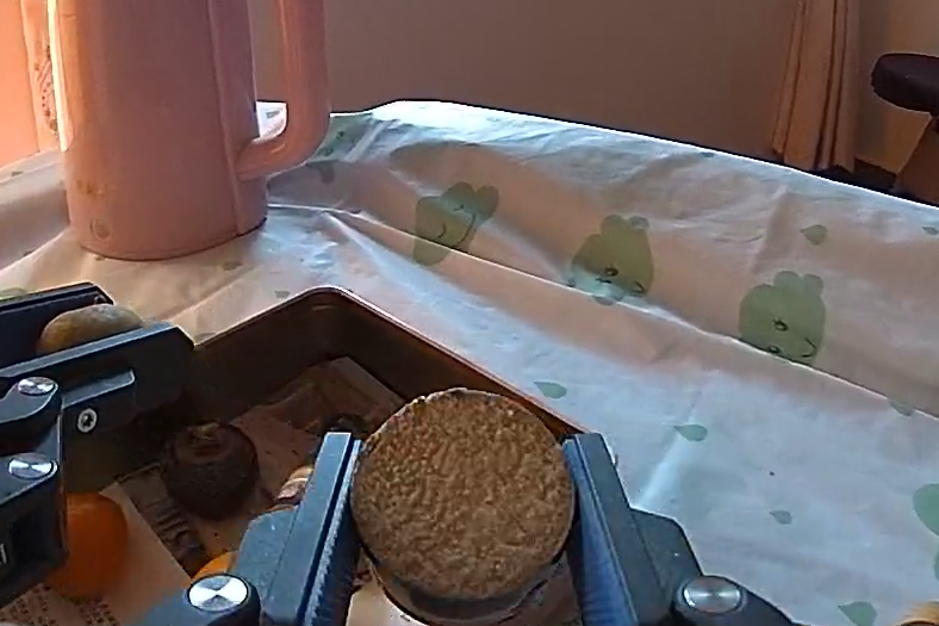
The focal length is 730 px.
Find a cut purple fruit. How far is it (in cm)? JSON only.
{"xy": [464, 502], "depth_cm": 10.2}
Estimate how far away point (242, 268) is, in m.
0.406
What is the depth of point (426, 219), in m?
0.414
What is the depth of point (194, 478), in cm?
23.8
